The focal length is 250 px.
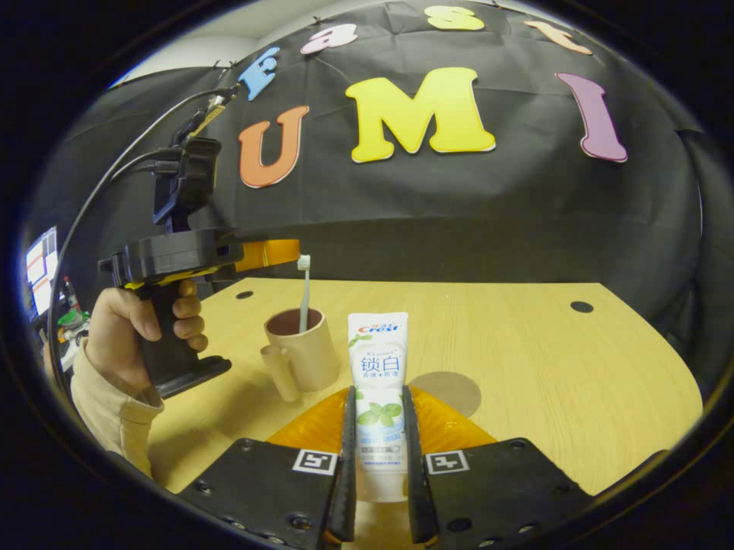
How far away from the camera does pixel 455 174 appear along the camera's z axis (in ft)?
1.554

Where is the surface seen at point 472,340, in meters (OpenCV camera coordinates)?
(0.166, 0.117, 0.348)

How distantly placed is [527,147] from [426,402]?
563 millimetres

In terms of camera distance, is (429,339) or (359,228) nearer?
(429,339)

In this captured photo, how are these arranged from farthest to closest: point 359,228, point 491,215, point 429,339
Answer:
point 359,228 → point 491,215 → point 429,339

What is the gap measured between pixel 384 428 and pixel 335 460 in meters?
0.051

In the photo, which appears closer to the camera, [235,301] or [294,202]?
[235,301]

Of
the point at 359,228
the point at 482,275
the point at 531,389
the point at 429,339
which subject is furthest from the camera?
the point at 359,228

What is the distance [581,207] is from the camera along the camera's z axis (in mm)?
363

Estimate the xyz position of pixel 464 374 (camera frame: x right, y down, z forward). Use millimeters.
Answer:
(125, 147, 274)

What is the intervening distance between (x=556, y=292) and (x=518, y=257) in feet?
0.442

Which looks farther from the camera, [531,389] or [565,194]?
[565,194]

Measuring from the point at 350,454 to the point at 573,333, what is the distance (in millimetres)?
421

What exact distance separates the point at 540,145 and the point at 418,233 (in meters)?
0.385

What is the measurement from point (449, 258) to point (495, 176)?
246mm

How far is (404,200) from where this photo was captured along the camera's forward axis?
54.2 cm

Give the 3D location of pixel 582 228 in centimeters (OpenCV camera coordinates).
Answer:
(48.7, -12.9, 38.3)

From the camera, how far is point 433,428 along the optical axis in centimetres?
8.6

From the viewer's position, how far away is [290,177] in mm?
642

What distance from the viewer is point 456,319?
417 millimetres

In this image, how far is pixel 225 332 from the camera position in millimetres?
429

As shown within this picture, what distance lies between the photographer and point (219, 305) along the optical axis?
55.5 centimetres

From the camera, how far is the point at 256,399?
0.851 feet
